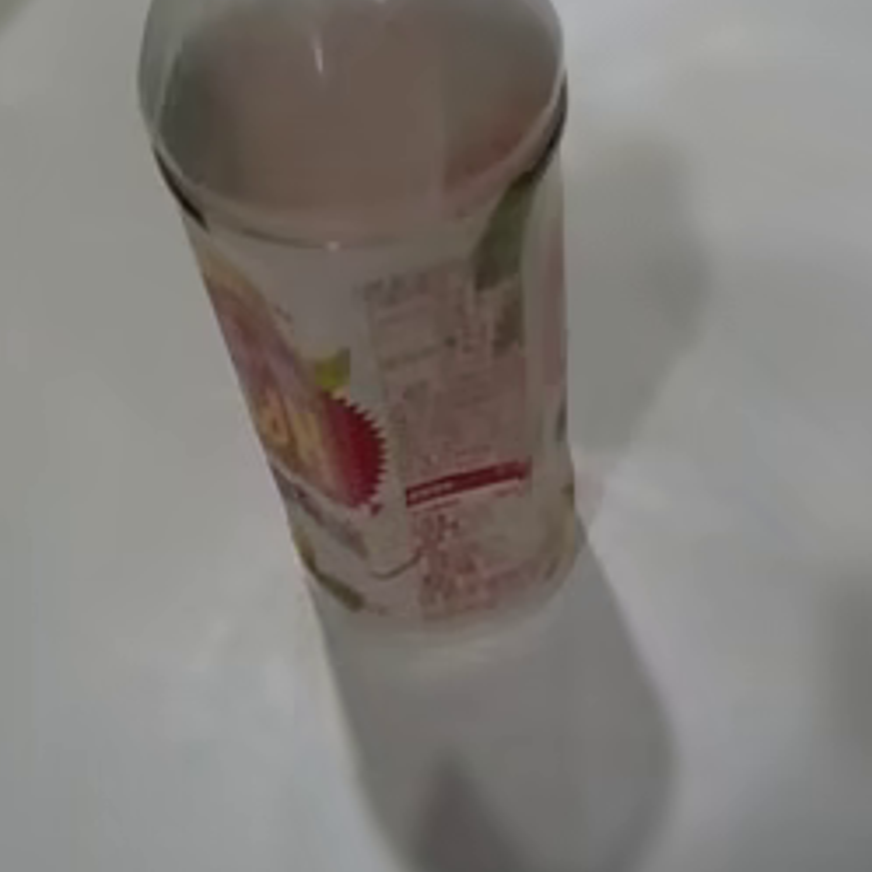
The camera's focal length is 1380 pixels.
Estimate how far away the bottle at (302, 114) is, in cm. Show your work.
True span ≈ 6.4 cm
Endpoints: (145, 118), (562, 108)
Span in the image = √((562 - 145)² + (118 - 108)²) = 417 px
Distance = focal length × true span / span in the image = 1380 × 6.4 / 417 = 21.2 cm
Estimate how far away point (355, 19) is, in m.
0.190
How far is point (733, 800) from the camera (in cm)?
30.7
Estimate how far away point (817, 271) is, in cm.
37.9
